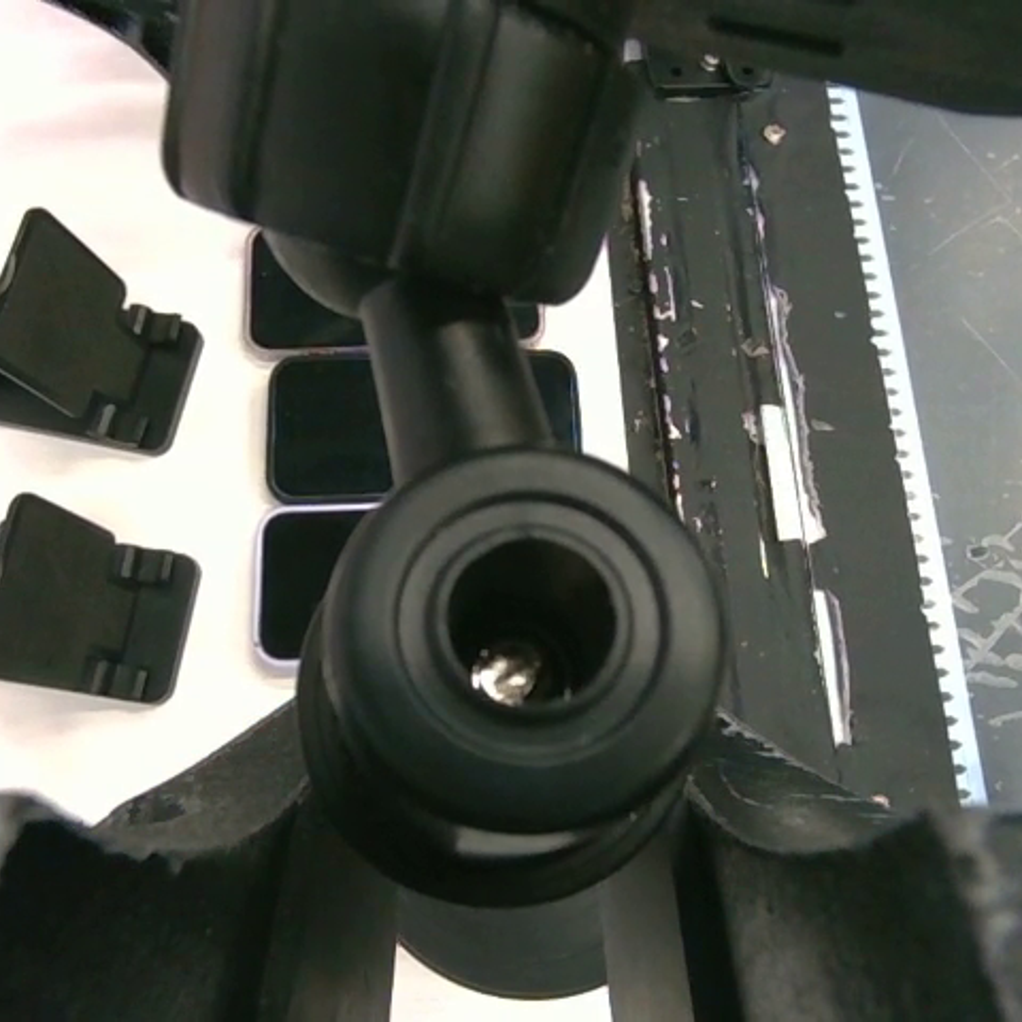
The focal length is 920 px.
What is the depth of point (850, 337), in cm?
47.2
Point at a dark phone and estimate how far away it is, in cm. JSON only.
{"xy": [301, 533], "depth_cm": 43.2}
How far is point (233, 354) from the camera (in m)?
0.463
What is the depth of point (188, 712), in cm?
41.8
